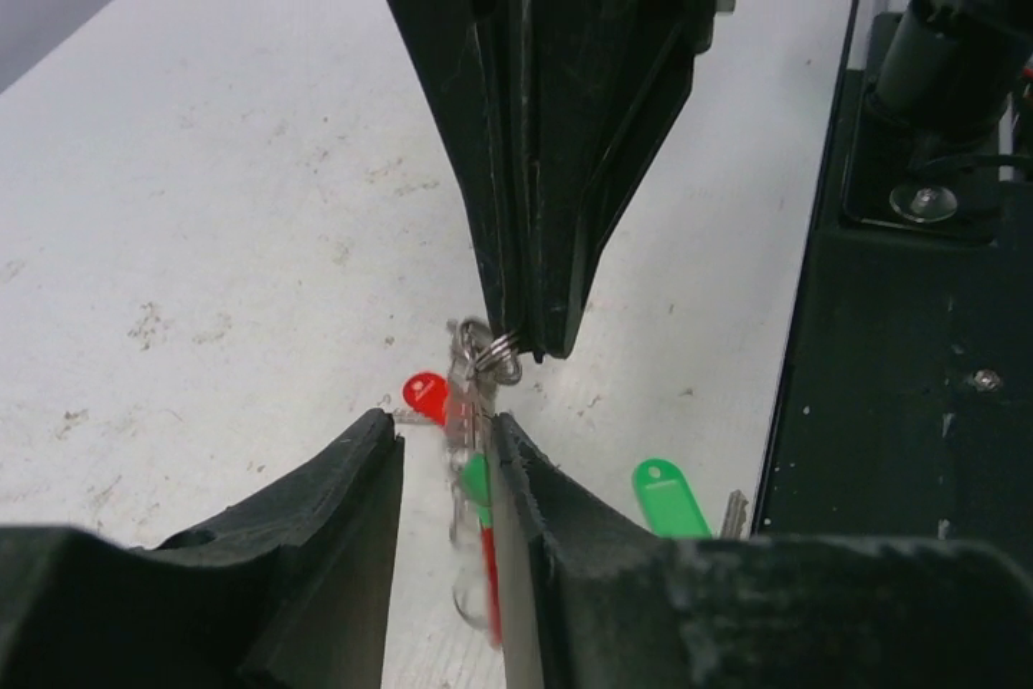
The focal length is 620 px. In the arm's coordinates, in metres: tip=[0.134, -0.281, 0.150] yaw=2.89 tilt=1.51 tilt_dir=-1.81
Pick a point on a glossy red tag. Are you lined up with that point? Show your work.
Glossy red tag: pixel (425, 391)
Going straight down, the gripper lands at: (503, 583)
Error right in the picture ≈ -0.037 m
Error up in the picture ≈ 0.095 m
Picture right, in the arm's axes = (cos(yaw), sin(yaw)) = (cos(2.89), sin(2.89)) = (-0.969, 0.249)
Picture up, in the arm's axes = (-sin(yaw), cos(yaw)) = (-0.249, -0.969)
Move = error right × picture right + error up × picture up = -0.037 × (-0.969, 0.249) + 0.095 × (-0.249, -0.969) = (0.012, -0.101) m
Goal = tip + move = (0.134, -0.281) + (0.012, -0.101) = (0.146, -0.382) m
Distance to move = √(0.012² + (-0.101)²) = 0.102 m
Lined up (within 0.02 m)? 0.102 ≥ 0.02, so no
